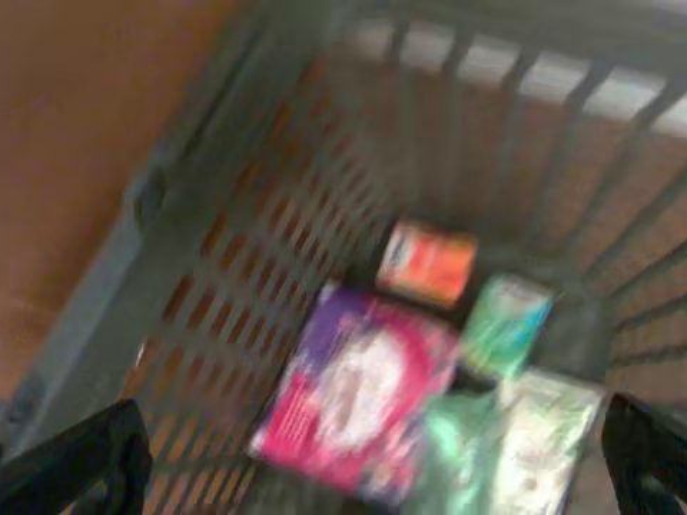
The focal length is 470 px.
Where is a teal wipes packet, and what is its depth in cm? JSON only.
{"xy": [514, 301], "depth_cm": 38.4}
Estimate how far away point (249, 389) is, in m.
0.331
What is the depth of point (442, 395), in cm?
36.1
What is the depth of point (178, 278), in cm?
22.3
